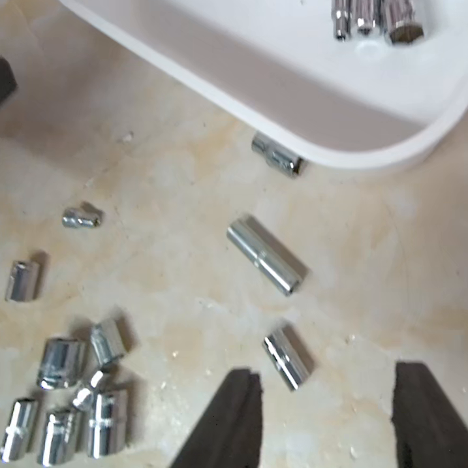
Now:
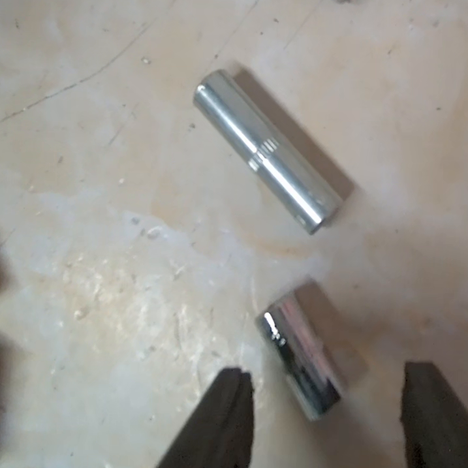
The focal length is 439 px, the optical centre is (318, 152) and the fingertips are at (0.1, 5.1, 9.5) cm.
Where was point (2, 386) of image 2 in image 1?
[134, 402]
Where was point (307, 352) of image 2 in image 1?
[289, 359]
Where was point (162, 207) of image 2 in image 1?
[213, 293]
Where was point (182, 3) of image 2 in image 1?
[218, 186]
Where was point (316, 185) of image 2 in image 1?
[287, 271]
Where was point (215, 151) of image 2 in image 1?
[238, 260]
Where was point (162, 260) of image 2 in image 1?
[214, 321]
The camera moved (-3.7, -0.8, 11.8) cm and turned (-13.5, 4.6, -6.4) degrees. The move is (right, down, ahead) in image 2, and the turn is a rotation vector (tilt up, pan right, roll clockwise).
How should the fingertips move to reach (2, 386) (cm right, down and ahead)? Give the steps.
Match in image 1: (134, 402)
Lens distortion: small, but non-square pixels can throw off triangulation
Estimated depth ~ 12.2 cm
Right of the camera ~ -8.8 cm
Down from the camera ~ 6.1 cm
Offset = (right, down, depth) - fingertips = (-8.8, 6.1, 12.2) - (0.1, 5.1, 9.5) = (-8.9, 1.0, 2.7) cm
Between the fingers? no
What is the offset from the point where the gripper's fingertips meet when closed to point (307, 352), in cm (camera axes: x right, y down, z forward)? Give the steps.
Match in image 1: (289, 359)
Lens distortion: small, but non-square pixels can throw off triangulation
Estimated depth ~ 11.0 cm
Right of the camera ~ -0.3 cm
Down from the camera ~ 4.7 cm
Offset = (right, down, depth) - fingertips = (-0.3, 4.7, 11.0) - (0.1, 5.1, 9.5) = (-0.4, -0.4, 1.5) cm
Between the fingers? maybe
